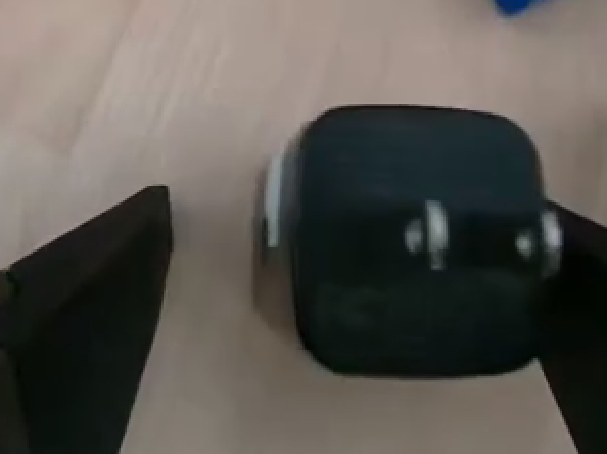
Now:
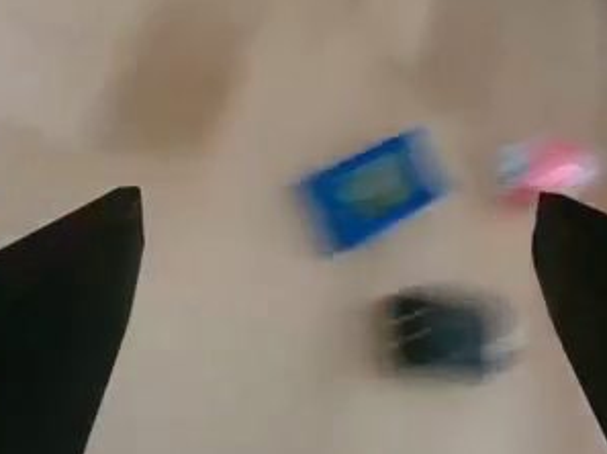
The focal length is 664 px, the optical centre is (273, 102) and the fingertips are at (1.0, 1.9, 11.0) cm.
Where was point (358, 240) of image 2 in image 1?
out of view
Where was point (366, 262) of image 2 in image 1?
[593, 25]
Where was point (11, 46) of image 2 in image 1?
out of view
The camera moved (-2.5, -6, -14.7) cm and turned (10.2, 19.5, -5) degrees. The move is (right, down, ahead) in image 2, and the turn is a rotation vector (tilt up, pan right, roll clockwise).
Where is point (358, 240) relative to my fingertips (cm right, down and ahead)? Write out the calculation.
Match in image 1: out of view, so can't triangulate
Estimated depth ≈ 27.9 cm
Right of the camera = (x - centre x) × depth / focal length = (358 - 273) × 27.9 / 664 = 3.6 cm
Down from the camera = (y - centre y) × depth / focal length = (240 - 102) × 27.9 / 664 = 5.8 cm
From the fingertips = (right, down, depth) - fingertips = (3.6, 5.8, 27.9) - (1.0, 1.9, 11.0) = (2.6, 3.9, 16.9) cm
Between the fingers? no
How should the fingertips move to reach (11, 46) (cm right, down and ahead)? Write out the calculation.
Match in image 1: out of view, so can't triangulate
Estimated depth ≈ 24.7 cm
Right of the camera = (x - centre x) × depth / focal length = (11 - 273) × 24.7 / 664 = -9.7 cm
Down from the camera = (y - centre y) × depth / focal length = (46 - 102) × 24.7 / 664 = -2.1 cm
From the fingertips = (right, down, depth) - fingertips = (-9.7, -2.1, 24.7) - (1.0, 1.9, 11.0) = (-10.7, -4.0, 13.7) cm
Between the fingers? no
